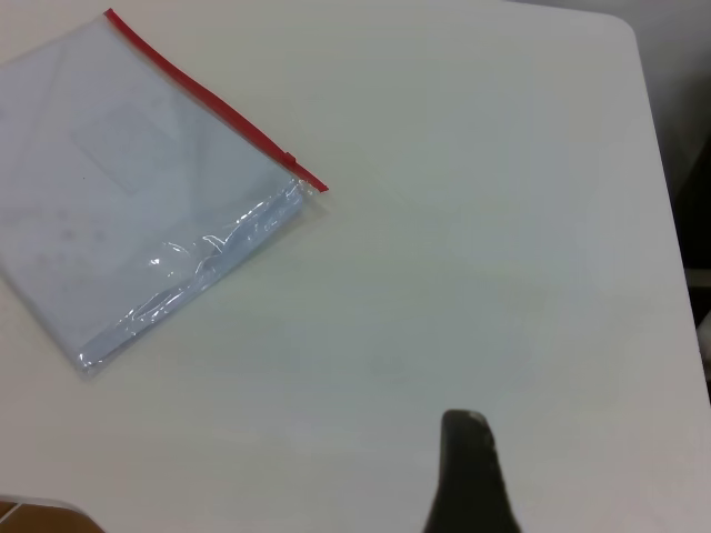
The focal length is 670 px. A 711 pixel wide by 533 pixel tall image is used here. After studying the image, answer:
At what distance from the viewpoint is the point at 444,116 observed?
2.062 ft

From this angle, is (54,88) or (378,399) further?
(54,88)

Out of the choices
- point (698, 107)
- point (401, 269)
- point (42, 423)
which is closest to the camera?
point (42, 423)

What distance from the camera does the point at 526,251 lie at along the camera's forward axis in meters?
0.56

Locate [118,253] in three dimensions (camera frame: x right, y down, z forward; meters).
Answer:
(-0.180, -0.014, 0.529)

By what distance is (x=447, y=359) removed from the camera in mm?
503

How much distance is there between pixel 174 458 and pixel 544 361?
10.79 inches

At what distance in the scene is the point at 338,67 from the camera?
0.65m

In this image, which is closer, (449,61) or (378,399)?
(378,399)

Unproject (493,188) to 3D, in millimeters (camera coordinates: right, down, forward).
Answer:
(125, -73, 589)

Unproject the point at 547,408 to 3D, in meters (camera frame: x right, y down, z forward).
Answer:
(0.142, 0.098, 0.489)

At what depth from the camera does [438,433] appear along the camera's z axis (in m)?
0.47

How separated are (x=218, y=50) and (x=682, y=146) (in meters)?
0.60

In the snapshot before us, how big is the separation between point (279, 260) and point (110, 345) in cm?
14.0

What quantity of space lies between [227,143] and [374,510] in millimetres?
331

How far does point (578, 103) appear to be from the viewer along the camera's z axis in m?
0.65

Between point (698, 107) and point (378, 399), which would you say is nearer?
point (378, 399)

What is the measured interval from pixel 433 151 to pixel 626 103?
202 mm

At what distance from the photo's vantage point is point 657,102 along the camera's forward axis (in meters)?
0.83

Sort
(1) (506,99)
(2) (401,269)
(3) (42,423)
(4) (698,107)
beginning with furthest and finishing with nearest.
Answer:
1. (4) (698,107)
2. (1) (506,99)
3. (2) (401,269)
4. (3) (42,423)

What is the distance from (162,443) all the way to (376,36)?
443 mm

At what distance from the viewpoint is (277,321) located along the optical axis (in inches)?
20.05

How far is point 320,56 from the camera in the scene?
0.66 m
